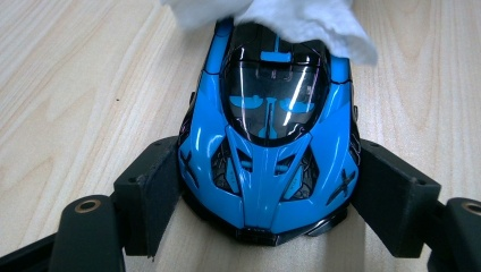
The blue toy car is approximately 2.3 inches in width.
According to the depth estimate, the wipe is 3.6 inches from the camera.
